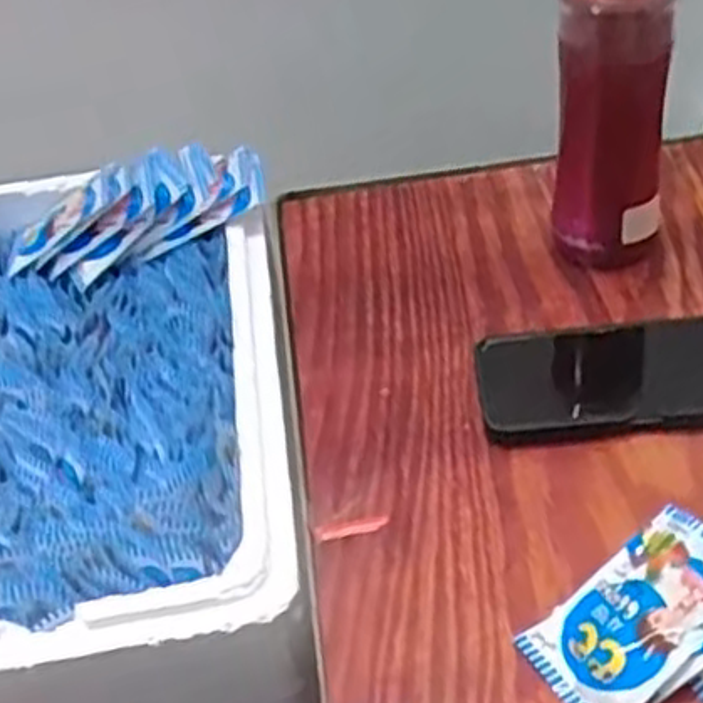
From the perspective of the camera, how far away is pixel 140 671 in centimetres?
52.0

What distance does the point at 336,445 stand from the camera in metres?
0.592

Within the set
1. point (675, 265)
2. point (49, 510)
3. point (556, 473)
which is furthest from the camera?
point (675, 265)

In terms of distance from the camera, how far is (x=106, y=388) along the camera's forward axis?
683 mm

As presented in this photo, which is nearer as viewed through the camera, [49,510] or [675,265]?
[49,510]

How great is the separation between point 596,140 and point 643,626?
0.302 metres

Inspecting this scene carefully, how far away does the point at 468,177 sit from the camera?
772 millimetres

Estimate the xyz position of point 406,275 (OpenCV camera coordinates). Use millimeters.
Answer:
(38, -52, 711)

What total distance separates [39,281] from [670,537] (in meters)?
0.478

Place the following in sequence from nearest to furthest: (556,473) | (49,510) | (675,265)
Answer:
(556,473)
(49,510)
(675,265)

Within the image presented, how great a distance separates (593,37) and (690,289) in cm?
18.0

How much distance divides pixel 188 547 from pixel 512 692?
18.5 centimetres

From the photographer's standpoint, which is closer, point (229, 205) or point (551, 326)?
point (551, 326)

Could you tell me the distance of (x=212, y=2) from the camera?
19.72 inches

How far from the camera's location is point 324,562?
0.535 metres

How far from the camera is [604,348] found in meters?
0.740

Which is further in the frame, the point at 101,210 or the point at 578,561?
the point at 101,210

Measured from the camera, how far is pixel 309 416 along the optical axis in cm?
61.0

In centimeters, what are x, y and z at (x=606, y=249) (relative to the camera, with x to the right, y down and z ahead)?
(16.6, -6.7, 66.7)

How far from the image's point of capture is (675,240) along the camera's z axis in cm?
69.8

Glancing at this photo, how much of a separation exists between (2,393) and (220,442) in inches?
7.23

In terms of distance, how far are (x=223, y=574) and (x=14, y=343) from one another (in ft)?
0.939

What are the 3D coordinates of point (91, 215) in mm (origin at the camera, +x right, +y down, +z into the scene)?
(-180, -94, 734)
